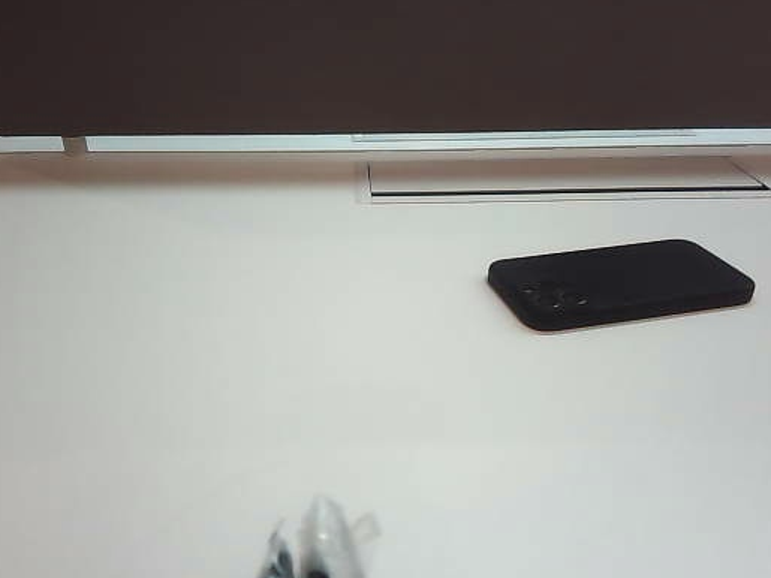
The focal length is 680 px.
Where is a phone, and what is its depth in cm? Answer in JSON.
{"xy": [577, 289], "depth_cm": 45.0}
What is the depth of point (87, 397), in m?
0.370
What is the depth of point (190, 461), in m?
0.326
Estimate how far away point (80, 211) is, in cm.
59.6
